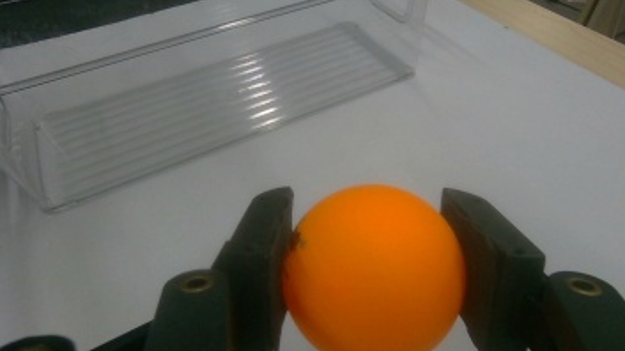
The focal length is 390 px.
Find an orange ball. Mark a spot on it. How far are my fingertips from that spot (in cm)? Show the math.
Where the fingertips would meet: pixel (360, 213), depth ≈ 11.2 cm
Orange ball: pixel (374, 279), depth ≈ 6.6 cm
Ahead = object depth − fingertip depth = 6.6 − 11.2 = -4.6 cm
Right of the fingertips ≈ -0.1 cm
Down from the fingertips ≈ 0.8 cm
Straight-line distance = √(ahead² + right² + down²) = √((-4.6)² + (-0.1)² + 0.8²) = 4.7 cm
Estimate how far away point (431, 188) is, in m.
0.213
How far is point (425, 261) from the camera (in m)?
0.069
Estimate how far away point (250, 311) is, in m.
0.069
